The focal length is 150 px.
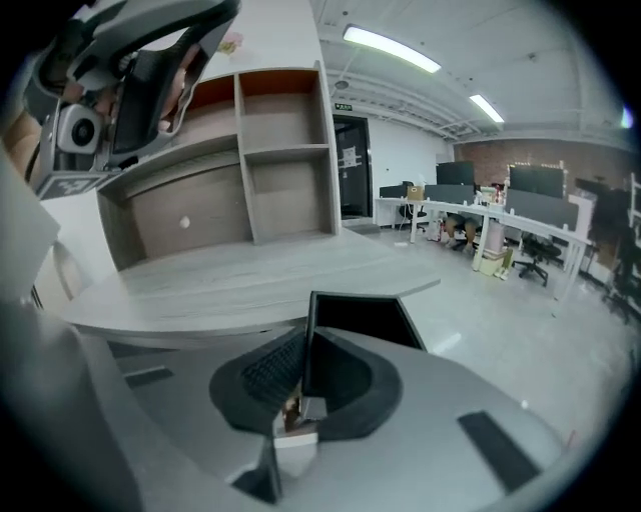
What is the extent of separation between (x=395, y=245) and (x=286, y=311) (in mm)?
2587

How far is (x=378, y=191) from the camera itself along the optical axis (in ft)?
10.119

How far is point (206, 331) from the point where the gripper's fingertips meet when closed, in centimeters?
11.2

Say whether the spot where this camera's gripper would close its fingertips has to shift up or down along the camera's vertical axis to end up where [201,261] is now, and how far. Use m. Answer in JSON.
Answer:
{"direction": "up", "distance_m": 0.040}

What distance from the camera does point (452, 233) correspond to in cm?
201.2

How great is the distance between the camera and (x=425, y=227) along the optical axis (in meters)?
3.121

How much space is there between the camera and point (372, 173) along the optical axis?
115.62 inches

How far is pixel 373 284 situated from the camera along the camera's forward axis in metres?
0.192

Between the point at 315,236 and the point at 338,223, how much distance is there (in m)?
0.080

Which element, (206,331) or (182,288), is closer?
(206,331)

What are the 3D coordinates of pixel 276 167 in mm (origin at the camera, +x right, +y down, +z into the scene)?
(-130, -306, 468)

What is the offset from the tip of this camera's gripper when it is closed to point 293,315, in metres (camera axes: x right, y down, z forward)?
(-0.015, 0.009, 0.044)

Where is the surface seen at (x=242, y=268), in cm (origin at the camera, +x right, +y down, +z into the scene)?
(-13.9, 2.4, 27.6)

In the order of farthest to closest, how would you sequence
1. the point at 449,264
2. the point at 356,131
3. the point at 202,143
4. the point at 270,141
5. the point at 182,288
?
the point at 356,131
the point at 449,264
the point at 270,141
the point at 202,143
the point at 182,288

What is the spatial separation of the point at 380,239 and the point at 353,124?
2.580m

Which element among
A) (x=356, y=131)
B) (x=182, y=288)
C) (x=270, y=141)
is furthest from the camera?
(x=356, y=131)

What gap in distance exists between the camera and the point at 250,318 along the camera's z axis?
5.86 inches

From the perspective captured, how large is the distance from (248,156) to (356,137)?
346.1cm

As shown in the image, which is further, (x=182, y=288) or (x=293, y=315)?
(x=182, y=288)

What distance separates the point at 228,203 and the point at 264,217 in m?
0.140

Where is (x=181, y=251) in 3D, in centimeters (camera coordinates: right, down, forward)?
(-51.3, -1.9, 47.2)

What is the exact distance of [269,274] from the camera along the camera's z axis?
0.245 m

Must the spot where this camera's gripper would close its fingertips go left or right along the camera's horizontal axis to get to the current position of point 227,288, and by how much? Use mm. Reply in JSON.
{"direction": "left", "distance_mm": 125}

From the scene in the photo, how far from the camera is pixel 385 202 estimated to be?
295.2 centimetres

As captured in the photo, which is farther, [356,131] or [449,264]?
[356,131]

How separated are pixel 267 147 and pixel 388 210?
348.3cm

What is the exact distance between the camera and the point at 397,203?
2.591 m
